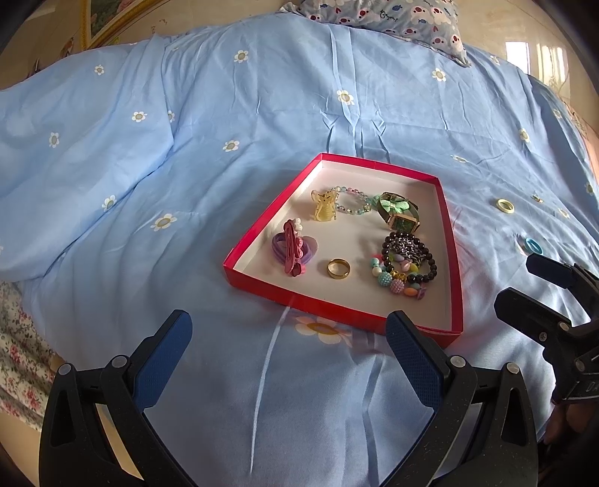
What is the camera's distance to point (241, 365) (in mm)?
141

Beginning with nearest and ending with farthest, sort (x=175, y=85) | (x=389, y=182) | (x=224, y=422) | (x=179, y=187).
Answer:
(x=224, y=422)
(x=389, y=182)
(x=179, y=187)
(x=175, y=85)

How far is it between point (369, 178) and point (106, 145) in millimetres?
665

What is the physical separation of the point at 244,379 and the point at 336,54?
0.705 metres

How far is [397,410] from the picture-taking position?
0.368ft

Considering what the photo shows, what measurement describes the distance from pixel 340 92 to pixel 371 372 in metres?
0.600

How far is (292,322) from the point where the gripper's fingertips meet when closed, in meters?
0.047

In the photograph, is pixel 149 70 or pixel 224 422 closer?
pixel 224 422

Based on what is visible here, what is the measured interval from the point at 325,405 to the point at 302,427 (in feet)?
0.063

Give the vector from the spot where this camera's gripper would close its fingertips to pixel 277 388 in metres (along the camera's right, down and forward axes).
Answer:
(-0.007, 0.053, -0.007)

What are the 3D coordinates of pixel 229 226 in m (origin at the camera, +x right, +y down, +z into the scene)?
(-0.082, -0.027, 0.309)

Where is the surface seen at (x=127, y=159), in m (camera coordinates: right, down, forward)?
(-0.437, -0.236, 0.482)

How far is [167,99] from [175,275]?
69.1 centimetres

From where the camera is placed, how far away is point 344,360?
133 mm

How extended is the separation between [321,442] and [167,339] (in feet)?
0.339

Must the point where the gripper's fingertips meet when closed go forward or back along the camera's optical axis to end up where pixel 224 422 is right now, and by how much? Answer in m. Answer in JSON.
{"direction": "back", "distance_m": 0.019}

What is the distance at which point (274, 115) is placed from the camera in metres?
0.539

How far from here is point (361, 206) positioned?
0.300m

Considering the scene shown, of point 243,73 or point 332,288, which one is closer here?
point 332,288

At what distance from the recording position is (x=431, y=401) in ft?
0.185

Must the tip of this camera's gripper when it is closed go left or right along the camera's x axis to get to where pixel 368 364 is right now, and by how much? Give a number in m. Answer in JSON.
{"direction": "right", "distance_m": 0.055}

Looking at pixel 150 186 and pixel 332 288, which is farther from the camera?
pixel 150 186

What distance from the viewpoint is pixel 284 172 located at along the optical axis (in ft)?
1.400

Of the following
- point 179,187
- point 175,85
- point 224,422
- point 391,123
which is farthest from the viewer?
point 175,85

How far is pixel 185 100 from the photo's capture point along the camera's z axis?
1.916 ft

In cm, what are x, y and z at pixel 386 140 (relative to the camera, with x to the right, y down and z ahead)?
(23.9, -26.0, 49.0)

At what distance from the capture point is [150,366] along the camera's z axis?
0.063 metres
